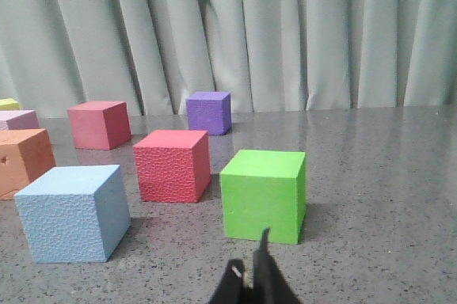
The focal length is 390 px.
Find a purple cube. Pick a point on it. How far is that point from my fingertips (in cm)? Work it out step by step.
Where the fingertips would meet: at (254, 288), depth ≈ 11.7 cm
Purple cube: at (209, 108), depth ≈ 60.9 cm
Ahead = object depth - fingertip depth = 60.9 - 11.7 = 49.2 cm
Right of the fingertips ≈ -5.8 cm
Down from the fingertips ≈ -14.5 cm
Total distance = √(ahead² + right² + down²) = √(49.2² + (-5.8)² + (-14.5)²) = 51.6 cm
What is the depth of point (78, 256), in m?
0.306
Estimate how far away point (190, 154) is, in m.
0.375
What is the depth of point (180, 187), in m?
0.390
